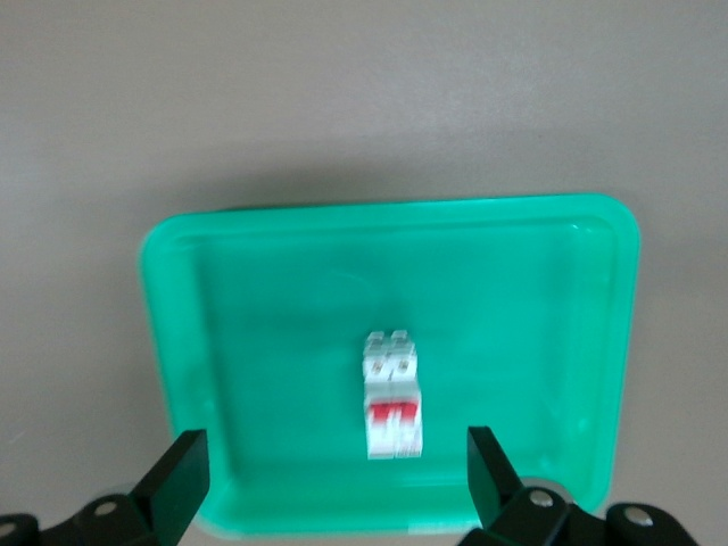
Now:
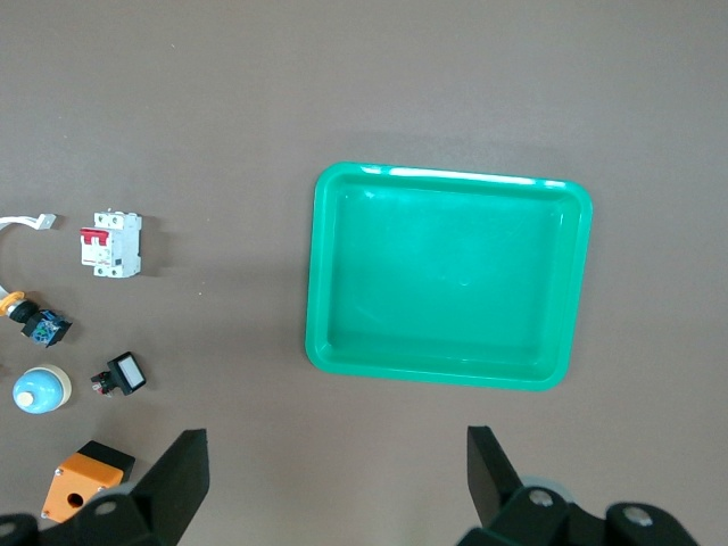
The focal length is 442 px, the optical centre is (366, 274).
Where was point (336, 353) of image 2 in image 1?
[245, 497]
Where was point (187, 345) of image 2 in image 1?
[20, 506]
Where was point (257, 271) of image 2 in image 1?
[96, 391]
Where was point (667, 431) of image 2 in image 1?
out of view
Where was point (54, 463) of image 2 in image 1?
out of view
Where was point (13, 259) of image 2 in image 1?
out of view
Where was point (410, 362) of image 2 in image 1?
[357, 496]
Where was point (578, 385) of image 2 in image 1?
[620, 489]
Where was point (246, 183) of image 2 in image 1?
[37, 261]
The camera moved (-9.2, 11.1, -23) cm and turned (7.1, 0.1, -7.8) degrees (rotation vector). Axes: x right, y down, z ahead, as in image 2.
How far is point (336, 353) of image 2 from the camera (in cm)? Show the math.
Match in image 1: (245, 497)
Lens distortion: small
With the camera's turn undone = (245, 497) rotated by (-7.1, -0.1, 7.8) degrees = (200, 550)
Disparity in y = 550 - 353 = 197 px
Pixels from centre = 550 - 274 = 276 px
Depth = (focal length × move down - pixels from centre × move ahead) / disparity = (442 × 11.1 - 276 × (-23)) / 197 = (4906.2 - (-6348)) / 197 = 11254.2 / 197 = 57.1 cm
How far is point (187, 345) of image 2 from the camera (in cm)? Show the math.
Match in image 1: (20, 506)
Lens distortion: small
With the camera's turn undone = (20, 506) rotated by (-7.1, -0.1, 7.8) degrees = (-40, 527)
Disparity in x = -40 - 187 = -227 px
Pixels from centre = -40 - 366 = -406 px
Depth = (focal length × move right - pixels from centre × move ahead) / disparity = (442 × (-9.2) - (-406) × (-23)) / (-227) = (-4066.4 - 9338) / (-227) = -13404.4 / (-227) = 59.1 cm
